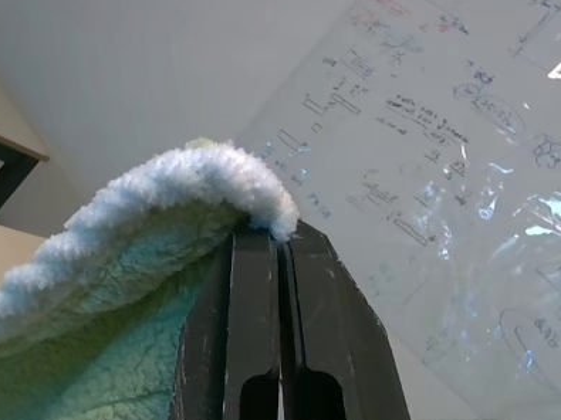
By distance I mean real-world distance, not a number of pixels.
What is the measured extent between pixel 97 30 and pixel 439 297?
1335mm

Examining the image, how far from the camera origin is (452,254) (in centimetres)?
137.0

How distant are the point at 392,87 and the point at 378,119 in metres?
0.09

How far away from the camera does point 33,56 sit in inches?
73.09

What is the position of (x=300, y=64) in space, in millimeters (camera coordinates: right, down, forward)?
(53, -404, 1552)

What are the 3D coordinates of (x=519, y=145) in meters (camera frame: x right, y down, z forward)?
(0.551, -0.152, 1.363)

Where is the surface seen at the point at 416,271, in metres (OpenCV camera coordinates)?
(0.322, 0.146, 1.386)

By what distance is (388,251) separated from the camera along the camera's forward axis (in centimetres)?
141.2

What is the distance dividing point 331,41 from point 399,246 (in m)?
0.58

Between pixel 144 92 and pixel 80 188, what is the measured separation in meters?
0.37

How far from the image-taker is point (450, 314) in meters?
1.35

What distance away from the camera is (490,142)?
138.0cm

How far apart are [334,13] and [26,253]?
3.484ft

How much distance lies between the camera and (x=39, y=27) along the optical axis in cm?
186.4

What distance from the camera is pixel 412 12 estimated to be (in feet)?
4.86

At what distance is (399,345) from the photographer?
1374 millimetres

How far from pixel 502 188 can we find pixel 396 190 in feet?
0.77

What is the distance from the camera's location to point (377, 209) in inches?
56.44
